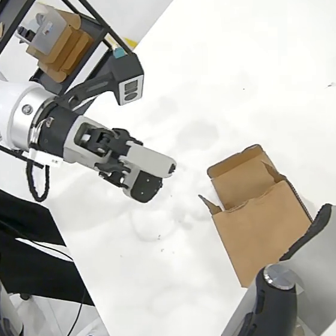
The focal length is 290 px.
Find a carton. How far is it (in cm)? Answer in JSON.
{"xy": [255, 230], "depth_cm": 28.3}
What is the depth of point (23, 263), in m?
0.892
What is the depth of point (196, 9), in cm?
55.0
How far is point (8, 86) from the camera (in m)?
0.309
